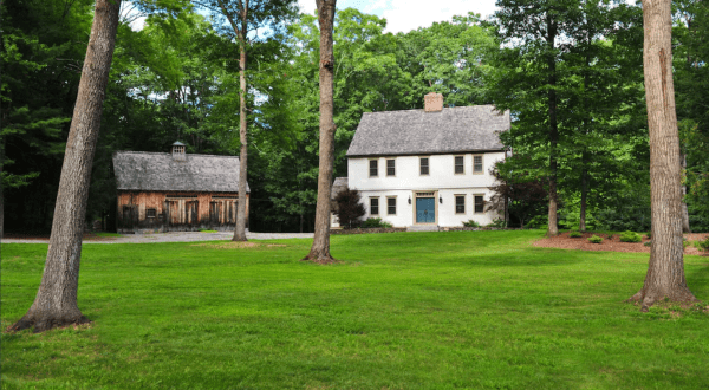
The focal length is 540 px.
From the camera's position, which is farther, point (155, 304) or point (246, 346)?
point (155, 304)

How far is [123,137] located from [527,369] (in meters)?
40.6

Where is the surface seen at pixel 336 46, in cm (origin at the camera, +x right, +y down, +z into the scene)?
(-147, -1188, 4297)

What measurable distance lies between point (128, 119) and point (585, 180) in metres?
34.9

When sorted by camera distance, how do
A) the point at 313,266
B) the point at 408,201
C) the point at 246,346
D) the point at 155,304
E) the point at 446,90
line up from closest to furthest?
1. the point at 246,346
2. the point at 155,304
3. the point at 313,266
4. the point at 408,201
5. the point at 446,90

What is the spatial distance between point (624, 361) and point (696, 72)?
840 inches

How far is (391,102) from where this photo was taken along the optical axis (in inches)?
1897

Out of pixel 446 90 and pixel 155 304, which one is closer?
pixel 155 304

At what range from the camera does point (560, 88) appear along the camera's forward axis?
20656 millimetres

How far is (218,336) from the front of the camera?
6.09m

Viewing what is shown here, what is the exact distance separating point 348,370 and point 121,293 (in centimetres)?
544

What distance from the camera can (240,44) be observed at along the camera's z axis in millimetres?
23094

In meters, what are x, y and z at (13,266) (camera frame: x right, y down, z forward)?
(-8.46, 1.77, 13.31)

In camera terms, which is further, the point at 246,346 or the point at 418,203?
the point at 418,203

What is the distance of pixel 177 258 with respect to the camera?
15.8 metres

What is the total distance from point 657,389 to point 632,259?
12.9 meters

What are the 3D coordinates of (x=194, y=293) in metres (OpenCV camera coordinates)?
(-2.66, 1.64, 8.93)

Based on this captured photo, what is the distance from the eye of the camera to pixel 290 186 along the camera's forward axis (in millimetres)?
44688

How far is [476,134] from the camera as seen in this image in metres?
34.8

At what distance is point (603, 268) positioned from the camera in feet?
44.4

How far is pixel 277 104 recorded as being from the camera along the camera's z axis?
941 inches

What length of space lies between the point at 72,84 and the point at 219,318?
24312 mm

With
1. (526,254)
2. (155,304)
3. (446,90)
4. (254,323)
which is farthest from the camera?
(446,90)
